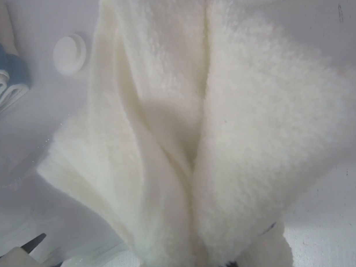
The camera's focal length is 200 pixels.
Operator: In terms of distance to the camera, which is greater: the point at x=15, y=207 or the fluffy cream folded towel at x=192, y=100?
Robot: The point at x=15, y=207
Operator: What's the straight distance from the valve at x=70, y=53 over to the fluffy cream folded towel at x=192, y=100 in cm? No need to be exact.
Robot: About 25 centimeters
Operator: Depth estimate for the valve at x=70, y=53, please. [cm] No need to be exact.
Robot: About 26 centimeters
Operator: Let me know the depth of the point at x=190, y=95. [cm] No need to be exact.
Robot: About 8 centimeters
